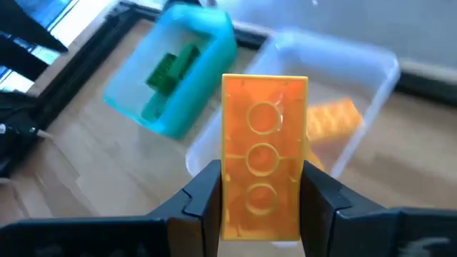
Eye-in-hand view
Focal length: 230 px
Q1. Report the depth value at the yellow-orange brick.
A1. around 8.6 centimetres

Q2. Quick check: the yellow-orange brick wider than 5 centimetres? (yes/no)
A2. no

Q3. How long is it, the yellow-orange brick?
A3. around 6.2 centimetres

